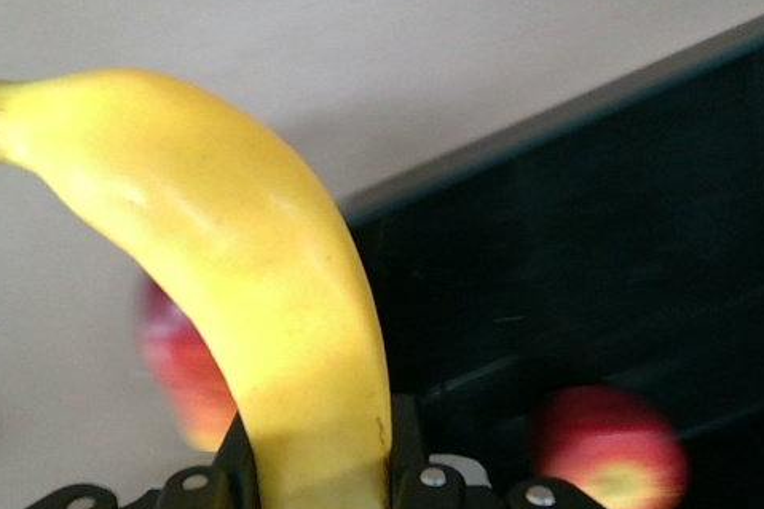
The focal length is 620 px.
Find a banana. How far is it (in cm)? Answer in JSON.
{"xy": [161, 165], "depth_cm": 11.2}
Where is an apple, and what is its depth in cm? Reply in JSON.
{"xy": [600, 437], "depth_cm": 30.8}
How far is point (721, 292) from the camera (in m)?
0.35
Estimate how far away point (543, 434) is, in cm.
34.5
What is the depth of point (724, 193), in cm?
33.8
